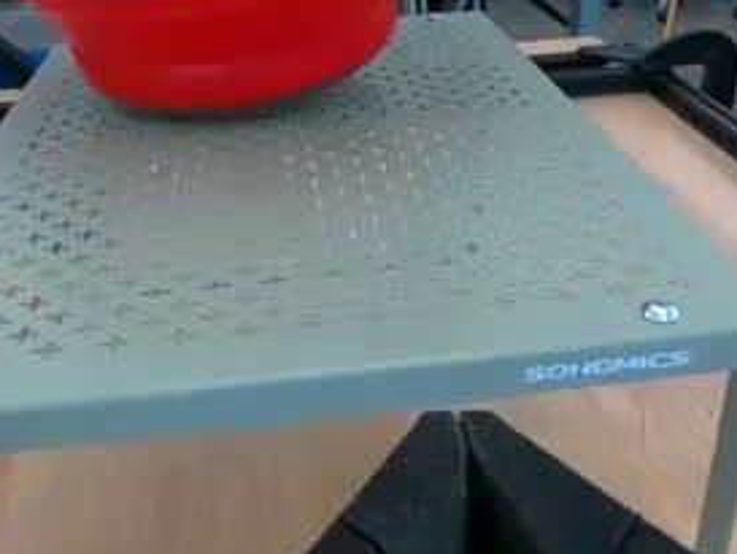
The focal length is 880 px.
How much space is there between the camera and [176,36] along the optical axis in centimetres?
30.6

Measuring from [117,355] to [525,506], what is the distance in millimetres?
151

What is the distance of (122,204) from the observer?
0.279 metres

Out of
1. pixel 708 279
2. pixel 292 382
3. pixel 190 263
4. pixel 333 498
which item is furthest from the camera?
pixel 333 498

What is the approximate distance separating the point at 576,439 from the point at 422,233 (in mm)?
190

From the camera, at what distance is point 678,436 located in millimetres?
401

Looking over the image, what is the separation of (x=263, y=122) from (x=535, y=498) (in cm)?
27.4

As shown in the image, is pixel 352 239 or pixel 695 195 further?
pixel 695 195

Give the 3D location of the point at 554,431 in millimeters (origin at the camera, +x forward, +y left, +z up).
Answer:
(407, -87, -72)

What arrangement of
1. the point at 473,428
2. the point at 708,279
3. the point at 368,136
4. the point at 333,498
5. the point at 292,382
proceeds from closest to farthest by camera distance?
the point at 473,428 < the point at 292,382 < the point at 708,279 < the point at 368,136 < the point at 333,498

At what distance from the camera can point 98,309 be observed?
0.226m

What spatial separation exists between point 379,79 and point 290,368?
0.208 m

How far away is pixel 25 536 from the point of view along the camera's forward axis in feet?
1.203

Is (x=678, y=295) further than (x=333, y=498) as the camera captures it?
No

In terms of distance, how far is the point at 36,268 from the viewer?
0.804ft

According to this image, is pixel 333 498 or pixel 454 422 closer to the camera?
pixel 454 422

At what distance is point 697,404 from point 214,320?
28.7 cm

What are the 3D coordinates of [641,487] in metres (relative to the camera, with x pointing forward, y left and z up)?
(0.375, -0.118, -0.092)

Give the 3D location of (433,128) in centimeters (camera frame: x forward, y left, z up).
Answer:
(32.3, -2.4, 5.5)

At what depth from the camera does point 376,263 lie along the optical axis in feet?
0.786

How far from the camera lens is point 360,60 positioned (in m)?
0.339

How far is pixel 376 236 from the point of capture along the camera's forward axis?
0.253m

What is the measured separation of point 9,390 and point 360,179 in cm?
13.3
